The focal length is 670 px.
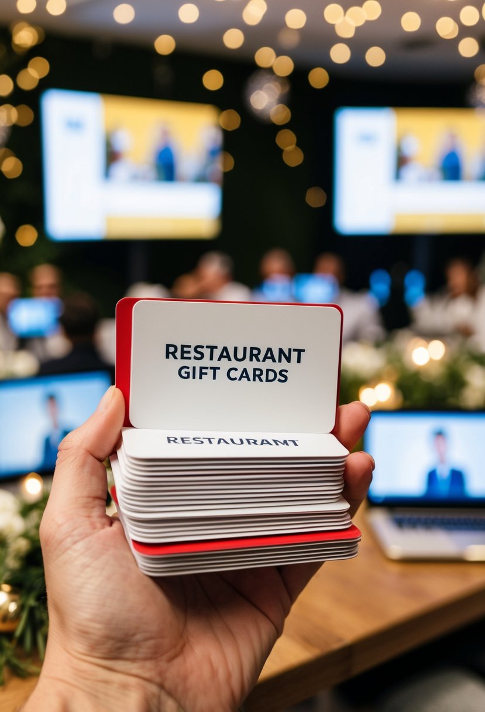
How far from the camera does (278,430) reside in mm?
932

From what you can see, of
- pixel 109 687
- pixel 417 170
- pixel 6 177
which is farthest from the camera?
pixel 417 170

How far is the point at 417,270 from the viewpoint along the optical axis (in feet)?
25.4

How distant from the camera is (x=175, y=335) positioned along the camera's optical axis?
2.93 feet

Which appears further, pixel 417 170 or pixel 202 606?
pixel 417 170

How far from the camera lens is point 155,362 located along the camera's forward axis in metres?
0.89

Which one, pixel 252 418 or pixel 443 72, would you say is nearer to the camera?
pixel 252 418

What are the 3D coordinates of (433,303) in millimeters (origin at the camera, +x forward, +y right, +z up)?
(6715, 1904, 523)

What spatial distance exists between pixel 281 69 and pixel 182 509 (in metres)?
7.12

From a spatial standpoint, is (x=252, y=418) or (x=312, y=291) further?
(x=312, y=291)

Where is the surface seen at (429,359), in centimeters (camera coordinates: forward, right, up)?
(263, 73, -1)

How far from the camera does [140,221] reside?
20.6 ft

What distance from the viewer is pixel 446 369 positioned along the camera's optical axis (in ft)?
8.04

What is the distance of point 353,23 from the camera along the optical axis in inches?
221

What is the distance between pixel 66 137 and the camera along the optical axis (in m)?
5.71

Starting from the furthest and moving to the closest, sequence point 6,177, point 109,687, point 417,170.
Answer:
point 417,170 > point 6,177 > point 109,687

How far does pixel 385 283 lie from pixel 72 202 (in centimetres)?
374

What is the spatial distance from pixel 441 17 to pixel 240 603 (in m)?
5.60

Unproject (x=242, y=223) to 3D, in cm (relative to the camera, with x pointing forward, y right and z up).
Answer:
(746, 0, 147)

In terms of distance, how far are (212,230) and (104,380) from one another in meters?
5.01

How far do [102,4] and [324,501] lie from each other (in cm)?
525

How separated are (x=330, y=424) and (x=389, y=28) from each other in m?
5.74

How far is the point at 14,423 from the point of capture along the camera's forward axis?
1797 mm
